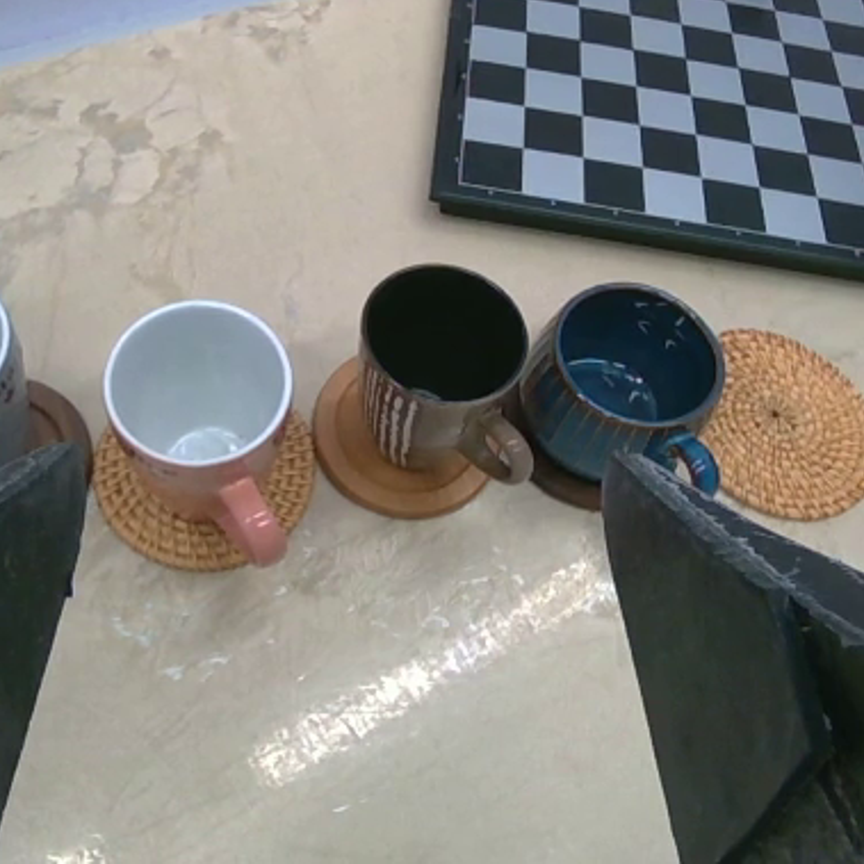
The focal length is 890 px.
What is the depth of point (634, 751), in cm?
36.0
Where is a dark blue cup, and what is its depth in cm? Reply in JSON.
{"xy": [628, 368], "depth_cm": 44.1}
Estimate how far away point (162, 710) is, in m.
0.348
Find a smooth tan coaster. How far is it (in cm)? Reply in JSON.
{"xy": [400, 493], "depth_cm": 40.5}
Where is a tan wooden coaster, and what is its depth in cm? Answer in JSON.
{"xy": [794, 441], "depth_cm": 44.6}
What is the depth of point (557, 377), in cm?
37.8
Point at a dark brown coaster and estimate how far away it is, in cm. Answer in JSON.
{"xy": [53, 418], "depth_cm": 40.4}
